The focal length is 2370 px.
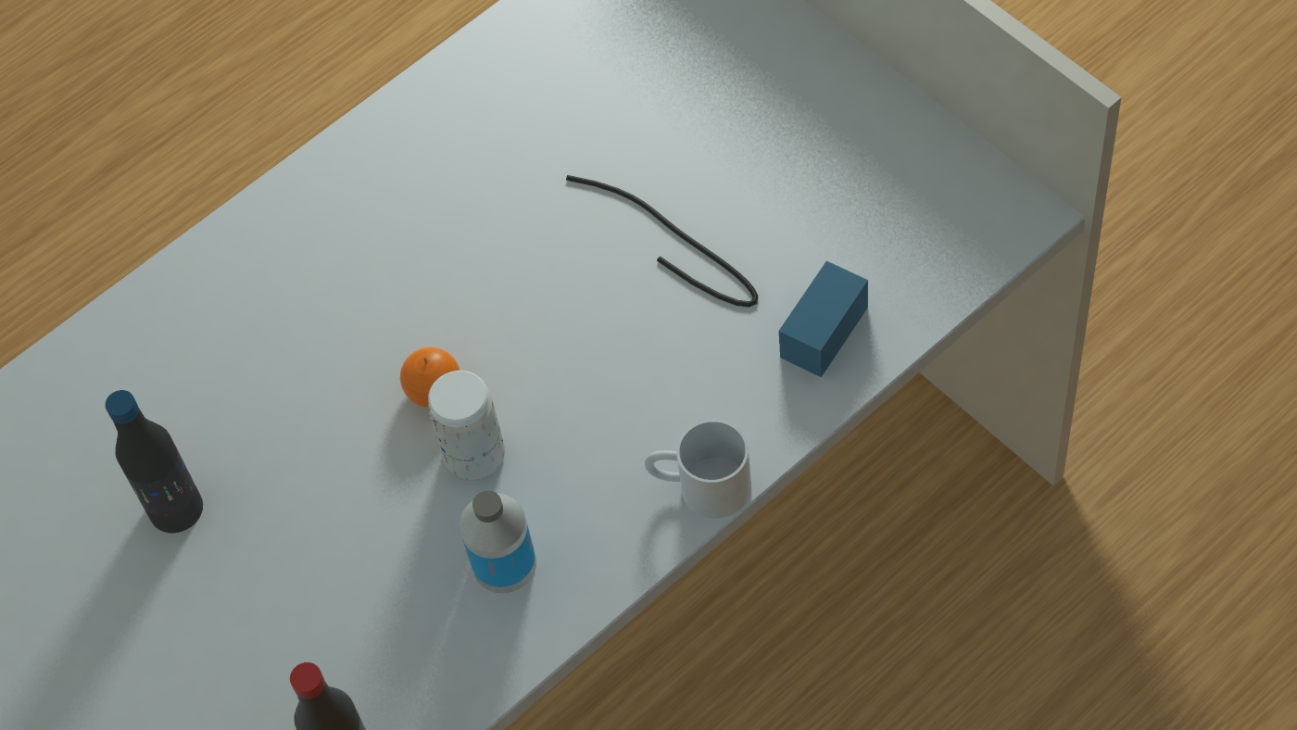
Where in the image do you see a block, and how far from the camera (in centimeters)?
(824, 319), 259.2 centimeters

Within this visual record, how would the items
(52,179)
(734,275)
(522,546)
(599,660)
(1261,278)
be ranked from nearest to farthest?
(522,546), (734,275), (599,660), (1261,278), (52,179)

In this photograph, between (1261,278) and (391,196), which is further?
(1261,278)

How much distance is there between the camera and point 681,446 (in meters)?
2.50

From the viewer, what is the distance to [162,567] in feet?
8.40

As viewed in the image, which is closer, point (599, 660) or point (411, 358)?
point (411, 358)

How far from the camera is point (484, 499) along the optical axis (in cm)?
241.4

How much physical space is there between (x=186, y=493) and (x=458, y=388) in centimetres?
31.8

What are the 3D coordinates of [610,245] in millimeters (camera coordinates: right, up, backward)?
(-43, 137, -2731)

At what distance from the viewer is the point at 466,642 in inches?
97.90

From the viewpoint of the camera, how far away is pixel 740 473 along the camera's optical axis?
2.48 meters

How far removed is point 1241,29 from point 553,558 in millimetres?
1644

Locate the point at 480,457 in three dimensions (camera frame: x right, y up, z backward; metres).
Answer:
(-0.180, -0.099, -2.542)

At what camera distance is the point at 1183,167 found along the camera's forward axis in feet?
11.46

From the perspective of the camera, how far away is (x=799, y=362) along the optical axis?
262.1cm

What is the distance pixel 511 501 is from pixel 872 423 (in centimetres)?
97.4

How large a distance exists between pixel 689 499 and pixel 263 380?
51.4cm

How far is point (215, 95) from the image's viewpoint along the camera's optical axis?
370.2cm
